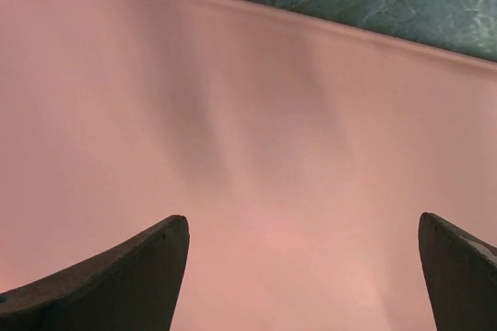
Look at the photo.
Where does the pink tray at column 278, row 135 sit, left or right, with respect to the gripper? Left
From the tips of the fingers, how far forward along the approach axis is the pink tray at column 278, row 135? A rough figure will do. Don't use digits. Six centimetres
